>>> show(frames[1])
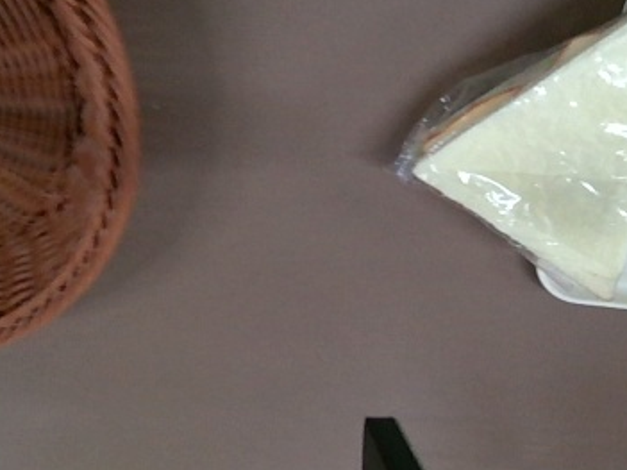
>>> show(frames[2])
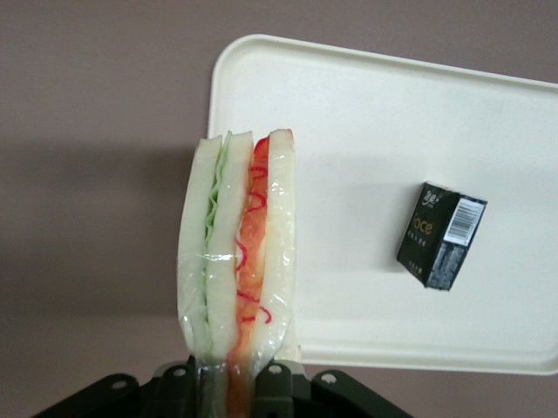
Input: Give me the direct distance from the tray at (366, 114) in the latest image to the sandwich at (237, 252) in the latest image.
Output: Just about 18.1 centimetres.
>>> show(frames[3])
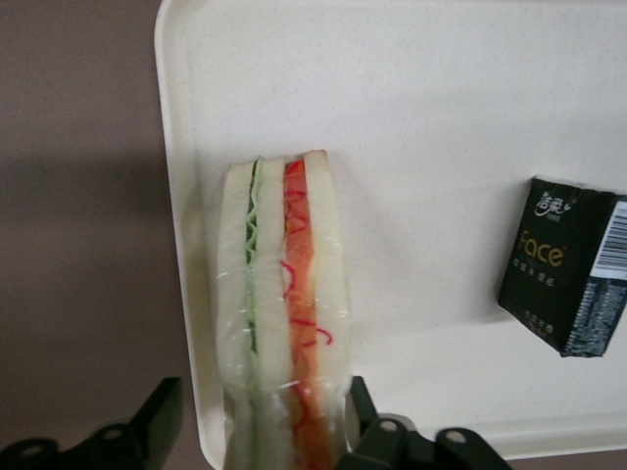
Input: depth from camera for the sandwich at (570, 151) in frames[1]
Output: 33.0 centimetres or so.
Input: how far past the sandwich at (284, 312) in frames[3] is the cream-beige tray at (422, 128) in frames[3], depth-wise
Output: About 6.4 centimetres further away.
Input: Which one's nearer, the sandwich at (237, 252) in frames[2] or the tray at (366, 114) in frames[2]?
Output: Should be the sandwich.
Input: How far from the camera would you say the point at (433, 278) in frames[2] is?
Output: Estimated at 24.6 centimetres.
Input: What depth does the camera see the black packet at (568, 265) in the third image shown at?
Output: Roughly 16.4 centimetres from the viewpoint.
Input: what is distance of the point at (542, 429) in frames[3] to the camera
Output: Its depth is about 24.9 centimetres.
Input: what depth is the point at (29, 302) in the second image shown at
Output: Roughly 28.6 centimetres.
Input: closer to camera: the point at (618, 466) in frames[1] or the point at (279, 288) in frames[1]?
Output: The point at (279, 288) in frames[1] is closer to the camera.
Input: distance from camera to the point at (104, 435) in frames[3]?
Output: It's roughly 9.8 centimetres from the lens.
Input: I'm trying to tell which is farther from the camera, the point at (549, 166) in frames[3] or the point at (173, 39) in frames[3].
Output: Looks like the point at (549, 166) in frames[3].
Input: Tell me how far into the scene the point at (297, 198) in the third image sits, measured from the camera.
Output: I'd say 14.4 centimetres.
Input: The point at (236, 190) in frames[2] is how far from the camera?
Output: The depth is 15.5 centimetres.
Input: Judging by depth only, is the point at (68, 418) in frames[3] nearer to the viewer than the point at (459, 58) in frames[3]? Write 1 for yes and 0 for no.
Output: 0
